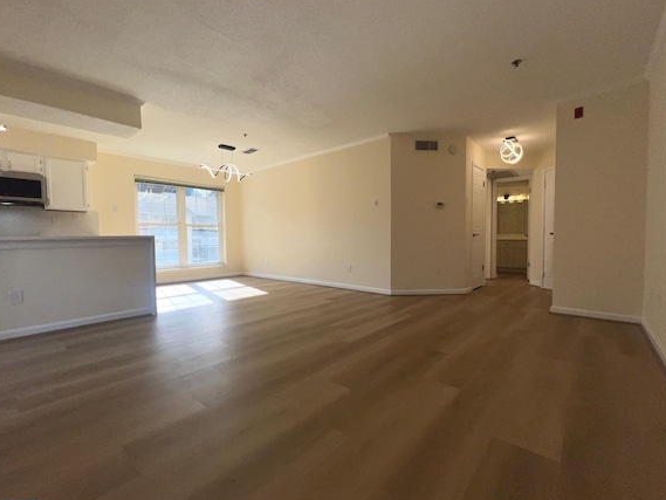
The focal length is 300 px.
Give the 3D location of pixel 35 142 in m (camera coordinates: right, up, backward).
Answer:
(-4.81, 1.74, -4.67)

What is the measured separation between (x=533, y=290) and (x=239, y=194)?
274 inches

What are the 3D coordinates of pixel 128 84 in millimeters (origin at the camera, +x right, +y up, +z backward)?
(-2253, 1811, -3205)

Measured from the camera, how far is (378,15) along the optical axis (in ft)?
7.53

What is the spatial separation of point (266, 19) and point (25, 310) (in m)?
3.68

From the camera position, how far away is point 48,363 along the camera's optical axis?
7.62 feet

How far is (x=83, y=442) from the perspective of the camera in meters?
1.41

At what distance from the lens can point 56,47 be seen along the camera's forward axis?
2563mm

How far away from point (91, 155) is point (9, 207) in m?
1.46

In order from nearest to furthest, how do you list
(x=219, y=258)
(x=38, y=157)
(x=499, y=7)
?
(x=499, y=7), (x=38, y=157), (x=219, y=258)

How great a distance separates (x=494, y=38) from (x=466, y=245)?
10.7ft

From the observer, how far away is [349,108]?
3.95 m

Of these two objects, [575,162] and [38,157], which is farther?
[38,157]

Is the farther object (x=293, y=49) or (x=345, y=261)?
(x=345, y=261)

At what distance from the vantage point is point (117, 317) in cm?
363

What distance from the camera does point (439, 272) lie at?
508 cm

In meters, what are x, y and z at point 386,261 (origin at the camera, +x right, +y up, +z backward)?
(0.90, -0.20, -5.10)

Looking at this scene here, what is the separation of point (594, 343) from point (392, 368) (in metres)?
1.96

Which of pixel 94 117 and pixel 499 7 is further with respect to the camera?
pixel 94 117

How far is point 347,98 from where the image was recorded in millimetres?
3673

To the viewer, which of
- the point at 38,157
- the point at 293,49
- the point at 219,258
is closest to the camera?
the point at 293,49

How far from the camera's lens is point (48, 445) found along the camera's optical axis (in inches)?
54.5

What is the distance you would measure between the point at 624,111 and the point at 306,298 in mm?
4570
